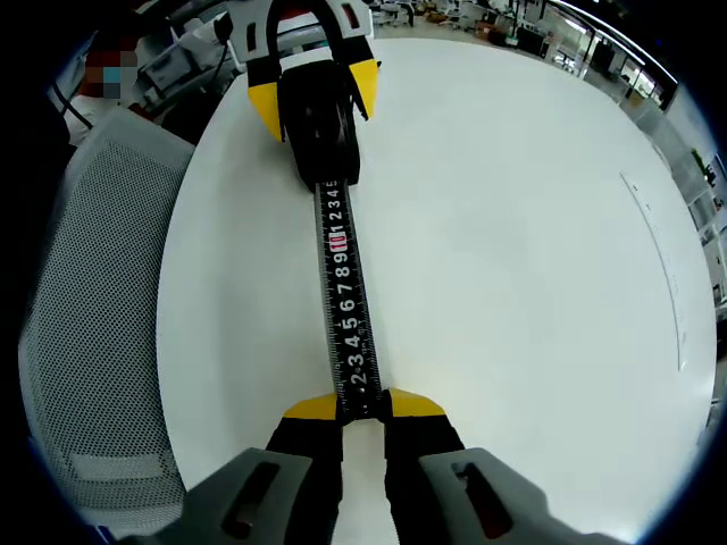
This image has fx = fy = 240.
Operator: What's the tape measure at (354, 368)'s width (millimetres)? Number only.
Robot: 22
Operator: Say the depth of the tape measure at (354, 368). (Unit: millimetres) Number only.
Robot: 116
